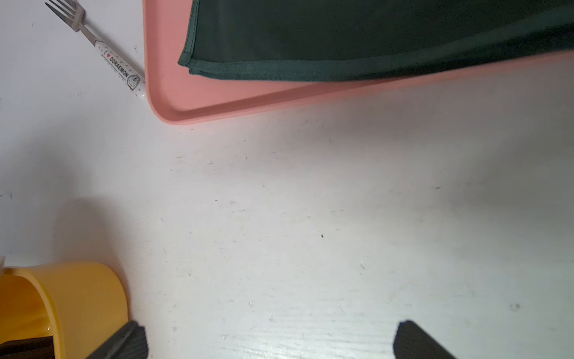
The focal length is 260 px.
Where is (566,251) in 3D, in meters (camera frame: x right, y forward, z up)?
(0.130, 0.132, -0.032)

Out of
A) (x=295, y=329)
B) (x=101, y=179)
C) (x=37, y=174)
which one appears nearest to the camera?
(x=295, y=329)

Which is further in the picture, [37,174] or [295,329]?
[37,174]

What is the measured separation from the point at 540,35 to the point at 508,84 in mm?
21

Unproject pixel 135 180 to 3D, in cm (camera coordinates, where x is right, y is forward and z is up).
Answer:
(-14.1, 22.8, -0.1)

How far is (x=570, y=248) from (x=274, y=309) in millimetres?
159

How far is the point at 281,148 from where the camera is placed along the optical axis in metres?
0.180

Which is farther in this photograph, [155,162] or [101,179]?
[101,179]

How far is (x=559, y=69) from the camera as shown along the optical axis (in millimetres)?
134

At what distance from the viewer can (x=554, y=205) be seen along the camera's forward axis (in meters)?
0.134

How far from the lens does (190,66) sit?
196mm

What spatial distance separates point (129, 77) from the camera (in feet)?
0.728

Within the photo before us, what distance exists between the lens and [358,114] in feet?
0.538

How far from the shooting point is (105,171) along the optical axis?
0.243 meters

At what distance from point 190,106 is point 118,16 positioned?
0.129 m

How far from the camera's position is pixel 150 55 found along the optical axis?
0.210m

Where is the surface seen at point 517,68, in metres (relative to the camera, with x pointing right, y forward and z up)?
(0.113, 0.139, 0.051)

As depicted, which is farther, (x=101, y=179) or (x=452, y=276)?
(x=101, y=179)

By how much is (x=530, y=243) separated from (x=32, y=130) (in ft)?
1.514

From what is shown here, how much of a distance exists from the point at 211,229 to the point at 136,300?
10.8 centimetres

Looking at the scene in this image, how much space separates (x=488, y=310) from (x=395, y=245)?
2.01 inches

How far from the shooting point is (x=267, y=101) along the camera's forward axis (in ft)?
0.598

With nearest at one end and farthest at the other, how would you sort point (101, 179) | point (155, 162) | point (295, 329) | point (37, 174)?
1. point (295, 329)
2. point (155, 162)
3. point (101, 179)
4. point (37, 174)
